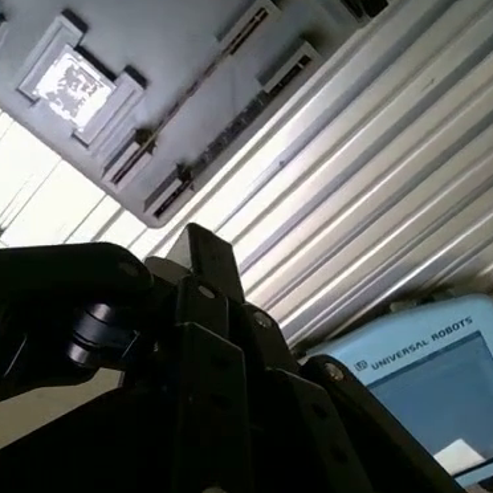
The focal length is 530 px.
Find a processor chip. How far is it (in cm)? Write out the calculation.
Position in the image: (74, 88)
Endpoints: (49, 67), (98, 109)
Span in pixels = sqrt((98 - 49)^2 + (109 - 67)^2) = 65 px
Real span ≈ 3.7 cm
Depth = focal length * real span / span in pixels = 530 * 3.7 / 65 = 30.2 cm
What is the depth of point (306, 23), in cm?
30.9
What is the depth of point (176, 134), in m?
0.342
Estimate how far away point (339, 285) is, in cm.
41.0
